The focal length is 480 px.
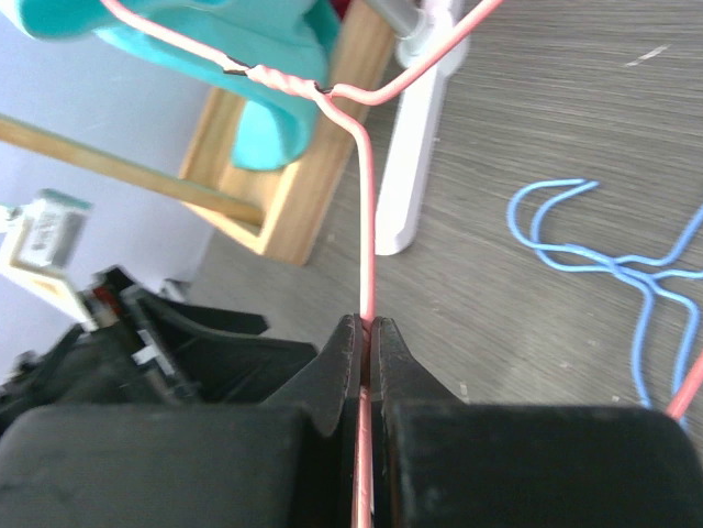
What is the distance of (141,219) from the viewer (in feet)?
2.093

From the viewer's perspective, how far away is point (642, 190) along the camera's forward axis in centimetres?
27.7

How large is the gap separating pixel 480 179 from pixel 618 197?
0.103 meters

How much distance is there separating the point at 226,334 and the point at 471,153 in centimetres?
23.1

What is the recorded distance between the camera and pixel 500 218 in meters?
0.341

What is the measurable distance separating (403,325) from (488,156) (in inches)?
5.79

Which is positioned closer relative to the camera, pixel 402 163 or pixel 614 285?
pixel 614 285

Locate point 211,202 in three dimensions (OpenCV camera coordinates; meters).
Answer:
(-0.147, -0.064, 0.510)

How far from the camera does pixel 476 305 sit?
1.114ft

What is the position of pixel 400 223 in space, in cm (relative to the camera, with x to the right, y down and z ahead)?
(4.0, -3.2, 38.1)

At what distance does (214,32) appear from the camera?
33.2 centimetres

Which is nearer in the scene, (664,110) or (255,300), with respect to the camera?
(664,110)

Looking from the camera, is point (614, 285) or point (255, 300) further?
point (255, 300)

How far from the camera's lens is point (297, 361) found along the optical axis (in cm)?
29.4

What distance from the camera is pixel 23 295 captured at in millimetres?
583

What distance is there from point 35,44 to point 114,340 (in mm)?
417

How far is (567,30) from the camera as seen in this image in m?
0.334

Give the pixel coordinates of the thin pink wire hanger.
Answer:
(365, 237)
